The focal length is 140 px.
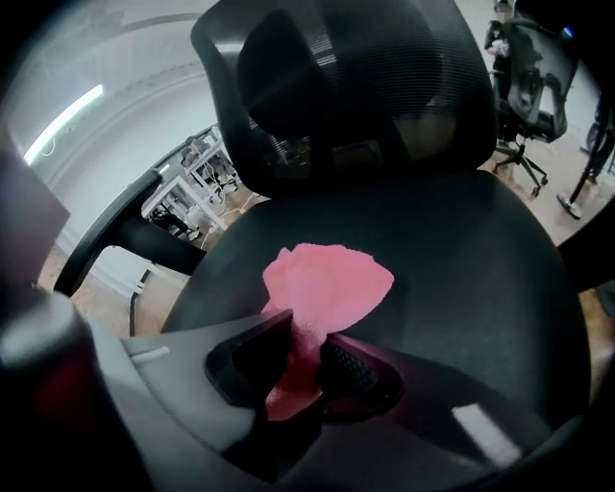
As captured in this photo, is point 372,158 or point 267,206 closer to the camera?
point 372,158

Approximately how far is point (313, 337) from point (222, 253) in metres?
0.201

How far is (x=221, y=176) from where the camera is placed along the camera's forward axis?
210.7 centimetres

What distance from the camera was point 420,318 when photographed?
0.262 ft

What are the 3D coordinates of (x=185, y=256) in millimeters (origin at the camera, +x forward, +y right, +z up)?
(212, -215, -21)

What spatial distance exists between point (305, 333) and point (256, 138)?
292mm

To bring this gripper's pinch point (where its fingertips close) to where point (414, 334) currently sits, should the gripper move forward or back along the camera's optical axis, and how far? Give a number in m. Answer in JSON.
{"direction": "back", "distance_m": 0.031}

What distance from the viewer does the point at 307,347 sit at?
0.088m

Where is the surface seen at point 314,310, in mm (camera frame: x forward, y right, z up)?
(99, 5, -48)

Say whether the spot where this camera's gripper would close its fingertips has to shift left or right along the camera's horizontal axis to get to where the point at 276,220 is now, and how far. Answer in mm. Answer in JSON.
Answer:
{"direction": "left", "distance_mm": 44}

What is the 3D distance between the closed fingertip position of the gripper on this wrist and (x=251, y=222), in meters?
0.199

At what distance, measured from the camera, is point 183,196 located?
2.397 m

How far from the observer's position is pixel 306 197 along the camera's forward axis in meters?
0.251

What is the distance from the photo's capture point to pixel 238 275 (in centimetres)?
17.5

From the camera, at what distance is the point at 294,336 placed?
93mm

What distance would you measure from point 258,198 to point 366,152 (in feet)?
5.151

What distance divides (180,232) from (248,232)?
2.515m

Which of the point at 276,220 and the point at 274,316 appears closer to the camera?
the point at 274,316

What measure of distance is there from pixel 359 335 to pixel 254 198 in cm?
178.6

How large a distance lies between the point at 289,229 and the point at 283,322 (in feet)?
0.454

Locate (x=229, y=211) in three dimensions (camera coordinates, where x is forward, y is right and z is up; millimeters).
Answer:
(1720, -1016, 419)

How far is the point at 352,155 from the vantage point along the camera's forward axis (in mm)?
206

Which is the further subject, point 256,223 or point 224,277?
point 256,223

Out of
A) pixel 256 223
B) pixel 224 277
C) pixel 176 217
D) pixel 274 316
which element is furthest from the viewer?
pixel 176 217

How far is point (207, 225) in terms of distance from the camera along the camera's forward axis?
5.855 ft

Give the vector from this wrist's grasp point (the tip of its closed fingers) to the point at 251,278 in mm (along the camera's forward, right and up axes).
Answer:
(59, -61, 12)

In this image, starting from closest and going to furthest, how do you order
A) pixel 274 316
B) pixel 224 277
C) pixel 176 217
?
pixel 274 316 → pixel 224 277 → pixel 176 217
